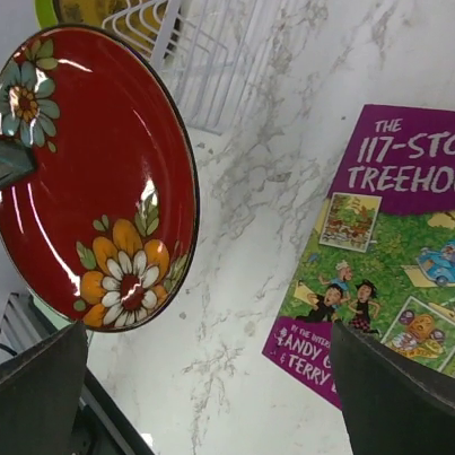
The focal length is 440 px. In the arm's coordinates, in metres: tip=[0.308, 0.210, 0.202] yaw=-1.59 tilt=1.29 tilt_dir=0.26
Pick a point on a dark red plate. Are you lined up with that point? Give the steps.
Dark red plate: pixel (98, 228)
Where the gripper would land if lowered vertically: (419, 368)
Error right in the image ≈ -0.102 m
Error up in the image ≈ 0.074 m
Image right, in the arm's axes = (cos(yaw), sin(yaw)) = (cos(-1.59), sin(-1.59)) = (-0.019, -1.000)
Image up, in the arm's axes = (-sin(yaw), cos(yaw)) = (1.000, -0.019)
Move = error right × image right + error up × image up = -0.102 × (-0.019, -1.000) + 0.074 × (1.000, -0.019) = (0.076, 0.101) m
Target = tip + move = (0.308, 0.210) + (0.076, 0.101) = (0.384, 0.311) m
Length of the move = √(0.076² + 0.101²) = 0.126 m
Lined up (within 0.02 m)? 0.126 ≥ 0.02, so no
